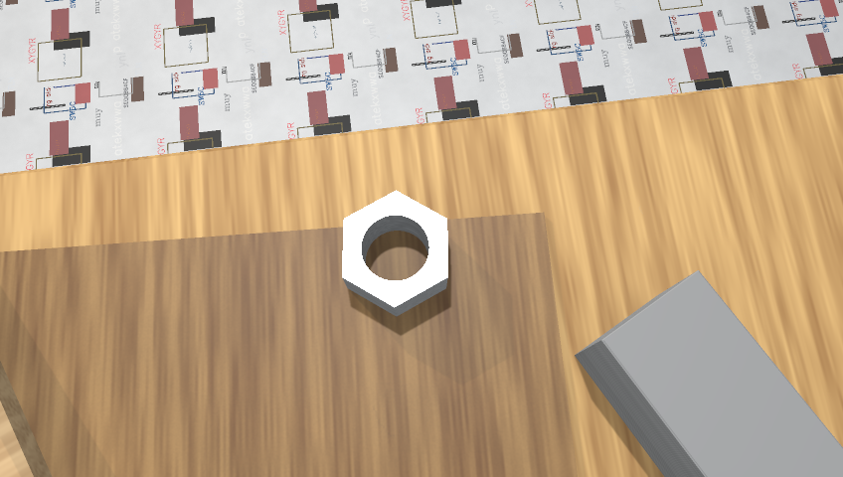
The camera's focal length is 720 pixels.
The depth of the nut located at <384, 222> is 22.8 centimeters.
The z-distance from the camera to the spot at pixel <632, 348> is 19.4 centimeters.
The spot at pixel <716, 451> sits 18.7 centimeters from the camera.
Measured from the camera, the spot at pixel <655, 474> is 22.1 centimeters away.
The vector from the nut located at <384, 222> to the spot at pixel <716, 451> has a length of 11.4 centimeters.
